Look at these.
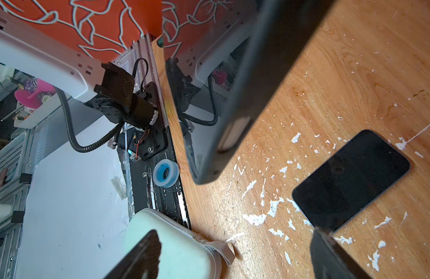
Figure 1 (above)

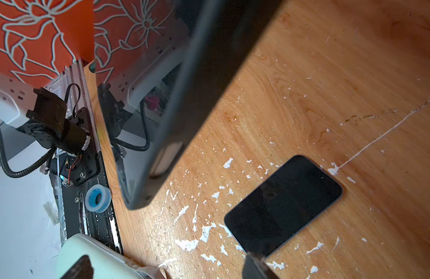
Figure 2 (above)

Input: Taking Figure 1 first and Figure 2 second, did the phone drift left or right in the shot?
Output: Left
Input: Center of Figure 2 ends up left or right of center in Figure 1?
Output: Right
